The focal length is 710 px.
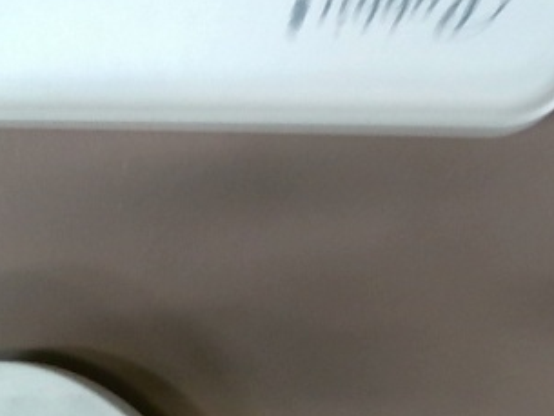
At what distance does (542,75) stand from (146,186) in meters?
0.176

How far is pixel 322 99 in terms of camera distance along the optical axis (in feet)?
0.909

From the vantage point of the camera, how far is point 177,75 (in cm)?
29.7

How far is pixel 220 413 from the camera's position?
33.3cm

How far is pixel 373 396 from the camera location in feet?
0.992

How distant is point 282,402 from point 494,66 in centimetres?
17.4

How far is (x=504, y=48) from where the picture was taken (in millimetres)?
247

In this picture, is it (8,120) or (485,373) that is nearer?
(485,373)

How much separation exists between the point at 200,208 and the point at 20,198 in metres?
0.097

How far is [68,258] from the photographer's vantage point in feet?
1.137

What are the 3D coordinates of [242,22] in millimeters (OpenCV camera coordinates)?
(-14, -74, 282)

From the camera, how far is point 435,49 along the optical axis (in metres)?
0.257

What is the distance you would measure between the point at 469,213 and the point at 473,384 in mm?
72

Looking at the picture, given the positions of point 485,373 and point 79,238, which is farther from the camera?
point 79,238

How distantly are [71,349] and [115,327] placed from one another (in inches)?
1.19

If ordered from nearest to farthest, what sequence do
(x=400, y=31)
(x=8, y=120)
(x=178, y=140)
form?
(x=400, y=31)
(x=178, y=140)
(x=8, y=120)

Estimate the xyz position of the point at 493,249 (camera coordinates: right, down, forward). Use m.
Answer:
(0.084, 0.016, 0.270)

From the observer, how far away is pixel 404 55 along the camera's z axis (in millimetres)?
262

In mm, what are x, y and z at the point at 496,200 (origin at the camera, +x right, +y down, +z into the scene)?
(84, -3, 265)

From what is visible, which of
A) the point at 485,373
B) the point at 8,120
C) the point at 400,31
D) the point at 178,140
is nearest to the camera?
the point at 400,31

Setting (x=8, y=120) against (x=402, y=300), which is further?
(x=8, y=120)

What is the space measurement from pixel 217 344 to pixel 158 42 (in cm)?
13.7

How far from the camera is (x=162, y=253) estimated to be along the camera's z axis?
326 mm
